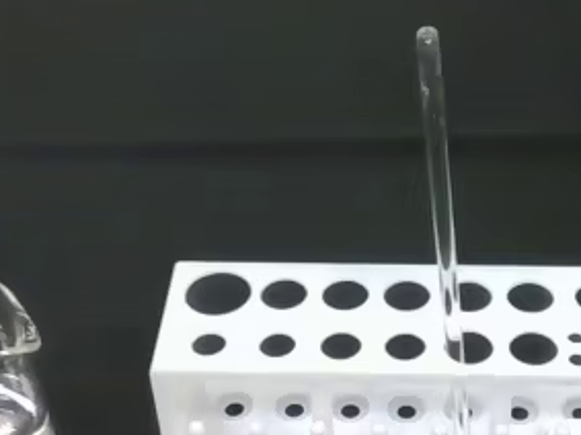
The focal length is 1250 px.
What's farther from the viewpoint: point (298, 46) or the holed white rack seen at (411, 409)? point (298, 46)
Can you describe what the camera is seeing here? A white rack with rows of round holes sits in front of a dark background, running off the right side of the view. A slender clear rod or tube stands up at the rack, and part of a clear glass vessel shows at the left edge.
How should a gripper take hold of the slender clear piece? Grip it gently near its upper part and lift it slowly along its length, since it looks thin and easy to break.
Can you tell how far point (148, 134) is from the camera? No need to be exact. 83 centimetres
dist the holed white rack seen at (411, 409) to point (298, 46)? No need to be exact. 39 centimetres
Estimate how far point (241, 54) lies from point (7, 239) in the physical scene. No need to be exact. 23 centimetres
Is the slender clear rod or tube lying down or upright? Upright, with a slight lean
